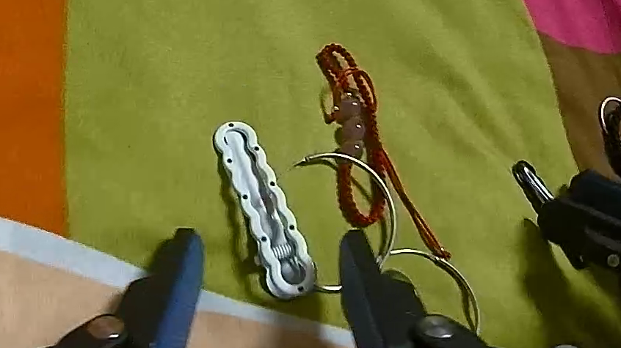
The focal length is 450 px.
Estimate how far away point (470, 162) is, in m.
0.17
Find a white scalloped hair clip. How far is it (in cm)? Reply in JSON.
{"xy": [267, 215], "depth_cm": 12.9}
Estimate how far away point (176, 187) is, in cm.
12.3
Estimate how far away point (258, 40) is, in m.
0.16
